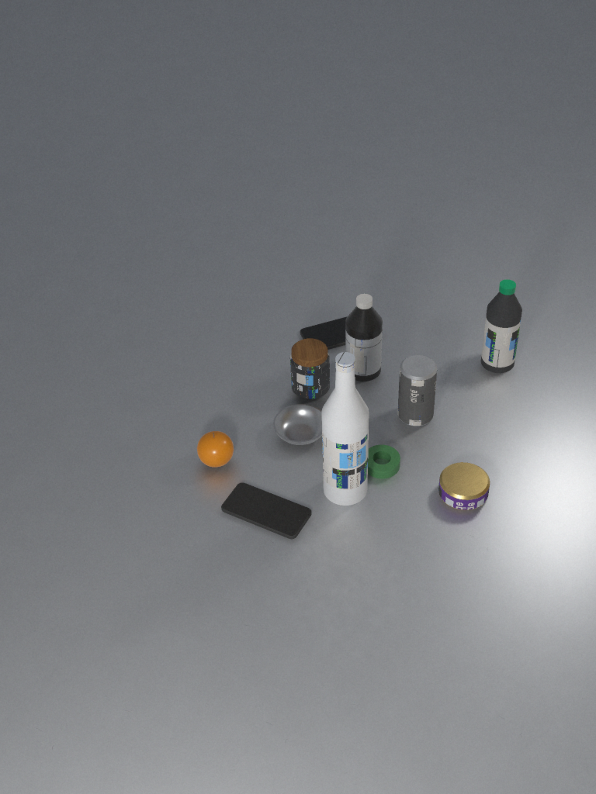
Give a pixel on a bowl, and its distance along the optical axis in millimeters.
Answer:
(299, 424), 1925 millimeters

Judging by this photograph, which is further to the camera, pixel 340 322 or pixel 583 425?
pixel 340 322

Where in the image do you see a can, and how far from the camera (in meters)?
(417, 390), 1.851 meters

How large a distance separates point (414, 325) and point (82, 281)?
2.376 feet

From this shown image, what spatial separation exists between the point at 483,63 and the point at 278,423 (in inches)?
60.79

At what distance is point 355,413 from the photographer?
1.652 metres

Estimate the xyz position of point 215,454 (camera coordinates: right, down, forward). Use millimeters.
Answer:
(-144, 100, 1820)

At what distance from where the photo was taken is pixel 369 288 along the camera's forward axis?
7.289 feet

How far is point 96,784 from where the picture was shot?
1.437 meters

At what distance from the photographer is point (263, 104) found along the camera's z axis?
111.08 inches

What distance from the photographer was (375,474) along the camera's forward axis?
1823mm

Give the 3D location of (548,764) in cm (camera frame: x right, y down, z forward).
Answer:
(34.3, 50.5, 143.6)

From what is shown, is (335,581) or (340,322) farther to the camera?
(340,322)

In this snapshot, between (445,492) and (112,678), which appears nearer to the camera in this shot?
(112,678)

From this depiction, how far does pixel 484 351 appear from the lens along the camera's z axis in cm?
200.4

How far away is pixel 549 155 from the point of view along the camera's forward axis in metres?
2.585

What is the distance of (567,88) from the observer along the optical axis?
2833 mm

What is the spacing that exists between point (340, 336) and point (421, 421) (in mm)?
290

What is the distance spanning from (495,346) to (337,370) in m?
0.481
